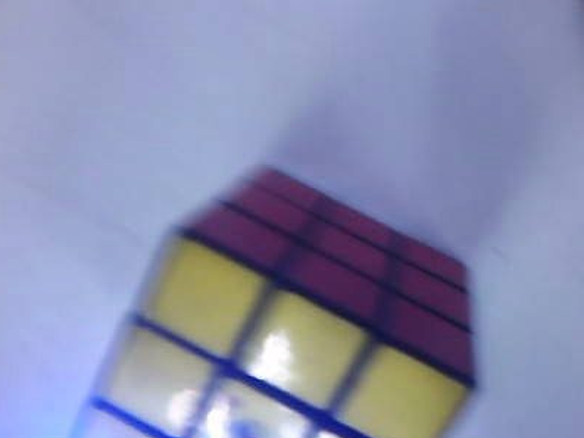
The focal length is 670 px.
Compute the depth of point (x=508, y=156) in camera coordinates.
15.7 cm
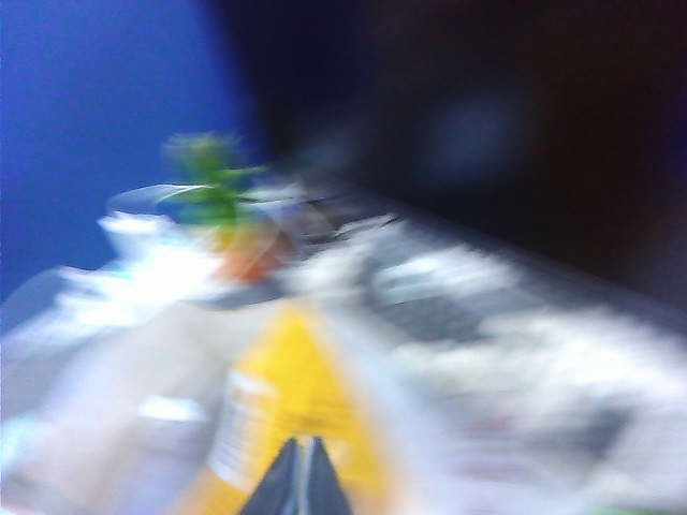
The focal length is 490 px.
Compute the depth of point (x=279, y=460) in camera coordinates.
8.6 cm
